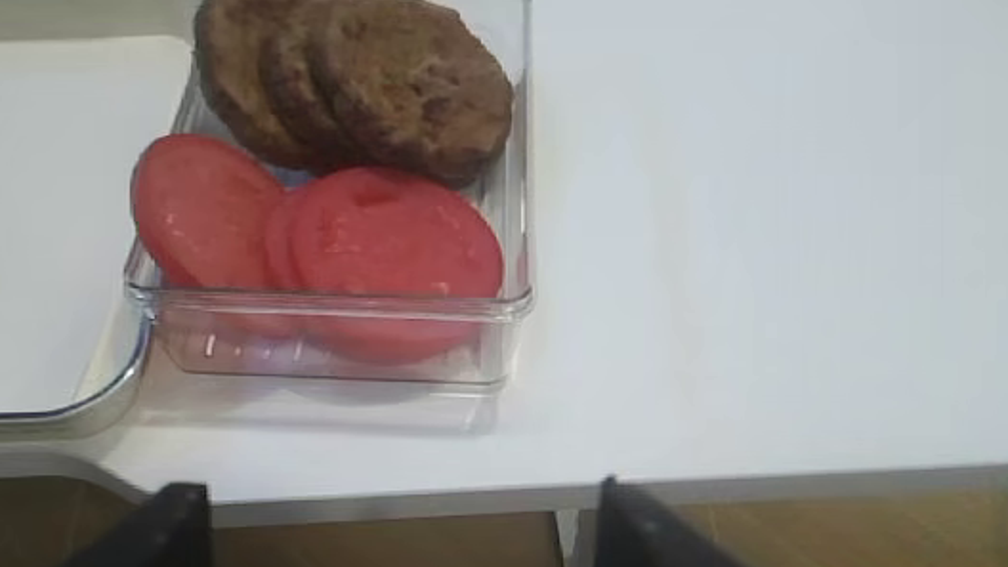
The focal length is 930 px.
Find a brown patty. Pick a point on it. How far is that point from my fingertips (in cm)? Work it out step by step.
Where the fingertips would meet: pixel (400, 551), depth ≈ 12.2 cm
Brown patty: pixel (419, 92), depth ≈ 37.4 cm
Ahead = object depth − fingertip depth = 37.4 − 12.2 = 25.2 cm
Right of the fingertips ≈ 0.6 cm
Down from the fingertips ≈ -13.2 cm
Total distance = √(ahead² + right² + down²) = √(25.2² + 0.6² + (-13.2)²) = 28.5 cm
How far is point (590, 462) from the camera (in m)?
0.32
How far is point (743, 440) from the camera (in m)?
0.32
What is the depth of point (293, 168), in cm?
37.4
